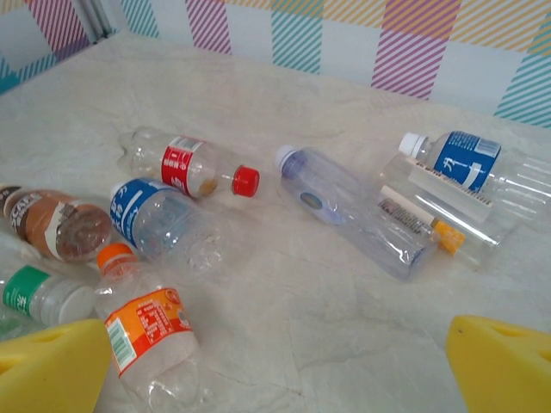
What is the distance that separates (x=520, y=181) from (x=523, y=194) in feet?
0.042

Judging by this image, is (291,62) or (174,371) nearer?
(174,371)

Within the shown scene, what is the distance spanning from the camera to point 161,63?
23.36 inches

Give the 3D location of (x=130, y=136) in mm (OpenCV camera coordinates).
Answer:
(-159, -81, 381)

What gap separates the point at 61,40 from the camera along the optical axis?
0.688 m

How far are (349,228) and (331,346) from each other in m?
0.104

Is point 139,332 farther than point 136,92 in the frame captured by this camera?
No

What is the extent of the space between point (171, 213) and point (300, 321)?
14.1 centimetres

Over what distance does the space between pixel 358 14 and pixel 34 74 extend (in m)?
0.624

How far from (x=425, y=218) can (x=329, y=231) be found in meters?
0.091

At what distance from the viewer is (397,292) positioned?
0.972 feet

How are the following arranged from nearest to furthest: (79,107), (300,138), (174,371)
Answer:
(174,371) < (300,138) < (79,107)

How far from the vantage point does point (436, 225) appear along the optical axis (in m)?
0.292

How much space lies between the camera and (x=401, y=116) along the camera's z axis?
456 mm

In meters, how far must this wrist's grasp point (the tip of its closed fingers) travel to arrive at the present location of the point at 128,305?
0.188

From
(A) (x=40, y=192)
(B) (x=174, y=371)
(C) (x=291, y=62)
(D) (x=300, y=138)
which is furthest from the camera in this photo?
(C) (x=291, y=62)

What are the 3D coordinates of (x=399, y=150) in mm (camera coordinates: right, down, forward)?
(129, -58, 342)

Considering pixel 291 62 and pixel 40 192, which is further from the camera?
pixel 291 62

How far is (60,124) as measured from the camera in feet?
1.610

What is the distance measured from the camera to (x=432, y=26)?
426 mm

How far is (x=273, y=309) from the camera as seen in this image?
0.293 metres

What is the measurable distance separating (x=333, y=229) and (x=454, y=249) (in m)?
0.108

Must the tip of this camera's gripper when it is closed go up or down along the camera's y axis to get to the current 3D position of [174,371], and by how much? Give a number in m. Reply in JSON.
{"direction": "down", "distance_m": 0.074}

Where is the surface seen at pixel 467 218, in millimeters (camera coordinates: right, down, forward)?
(166, 9, 286)

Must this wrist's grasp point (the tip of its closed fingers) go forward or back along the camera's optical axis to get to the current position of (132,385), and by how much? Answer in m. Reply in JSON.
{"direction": "forward", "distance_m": 0.126}

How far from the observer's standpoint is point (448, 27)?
1.371 ft

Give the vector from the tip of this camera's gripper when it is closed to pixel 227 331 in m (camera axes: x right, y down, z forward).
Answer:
(-0.038, 0.069, 0.190)
